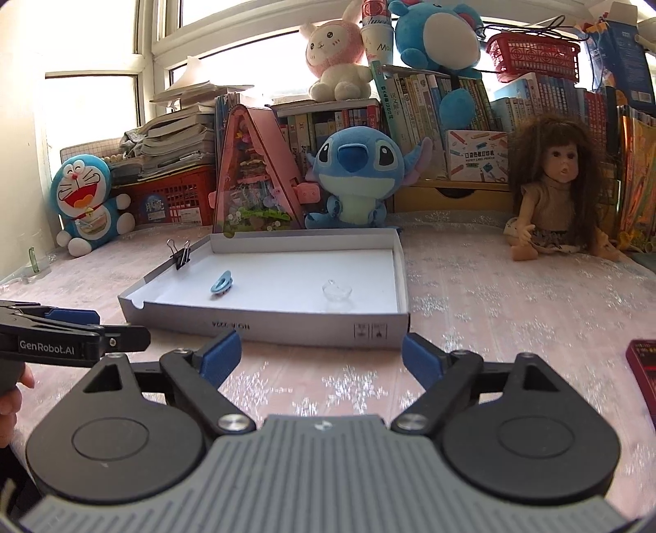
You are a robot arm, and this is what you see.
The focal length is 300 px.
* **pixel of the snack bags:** No snack bags in view
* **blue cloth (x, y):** Can't see any blue cloth
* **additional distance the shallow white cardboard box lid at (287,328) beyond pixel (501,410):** 195 millimetres
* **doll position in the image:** (562,197)
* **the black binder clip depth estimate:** 401 millimetres
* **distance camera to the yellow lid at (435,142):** Not in this picture
